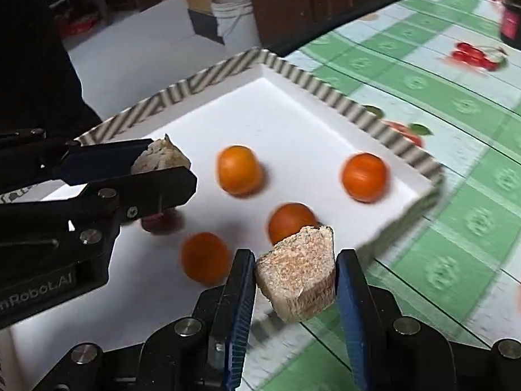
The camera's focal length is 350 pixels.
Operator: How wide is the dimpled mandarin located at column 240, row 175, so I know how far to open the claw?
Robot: Probably around 32mm.
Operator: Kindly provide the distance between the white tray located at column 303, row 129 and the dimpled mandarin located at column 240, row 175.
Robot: Straight line: 82mm.
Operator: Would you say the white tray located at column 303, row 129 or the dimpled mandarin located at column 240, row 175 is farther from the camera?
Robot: I think the white tray.
